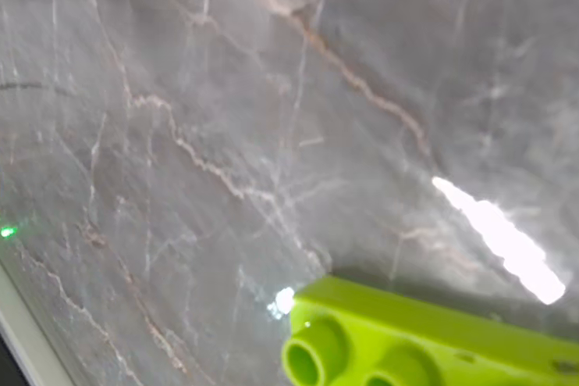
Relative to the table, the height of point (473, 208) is 0.0 centimeters.
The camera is 6.4 centimeters above the table.
